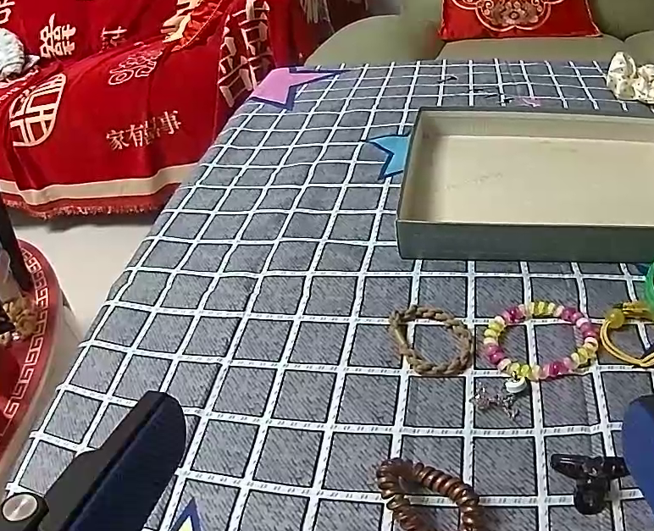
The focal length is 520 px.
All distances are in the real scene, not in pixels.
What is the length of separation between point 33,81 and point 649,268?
1.79 m

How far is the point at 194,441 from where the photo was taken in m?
0.30

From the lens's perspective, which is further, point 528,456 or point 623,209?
point 623,209

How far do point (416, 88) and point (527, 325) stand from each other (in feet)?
1.41

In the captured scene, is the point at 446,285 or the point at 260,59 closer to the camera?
the point at 446,285

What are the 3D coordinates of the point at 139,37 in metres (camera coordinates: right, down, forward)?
(-0.681, -0.781, 1.631)

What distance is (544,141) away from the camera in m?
0.50

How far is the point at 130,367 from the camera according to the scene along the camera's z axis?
34.7 centimetres

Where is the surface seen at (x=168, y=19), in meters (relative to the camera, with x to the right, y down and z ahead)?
(-0.579, -0.841, 1.628)

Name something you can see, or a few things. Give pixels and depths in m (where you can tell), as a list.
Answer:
- grey checked cloth [275, 260]: 0.412 m
- red sofa [98, 40]: 1.708 m
- pastel bead bracelet [545, 342]
- yellow cord bracelet [635, 342]
- brown coil hair tie [429, 505]
- braided brown bracelet [431, 338]

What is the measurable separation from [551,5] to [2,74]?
1.89 metres

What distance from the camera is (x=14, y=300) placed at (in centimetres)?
72.3

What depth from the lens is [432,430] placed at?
0.907 feet

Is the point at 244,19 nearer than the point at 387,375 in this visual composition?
No

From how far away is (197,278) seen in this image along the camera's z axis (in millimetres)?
413

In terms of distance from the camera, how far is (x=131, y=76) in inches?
50.55

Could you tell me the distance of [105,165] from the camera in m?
1.41

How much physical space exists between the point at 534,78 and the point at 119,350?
1.998 ft
